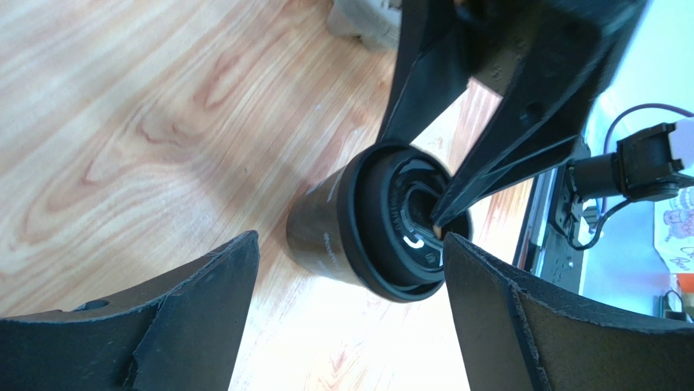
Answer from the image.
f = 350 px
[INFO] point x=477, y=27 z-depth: 17.4 cm
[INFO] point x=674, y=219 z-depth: 73.7 cm
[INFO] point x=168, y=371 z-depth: 7.6 cm
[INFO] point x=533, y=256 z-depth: 45.2 cm
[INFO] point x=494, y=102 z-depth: 45.5 cm
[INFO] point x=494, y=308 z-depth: 9.5 cm
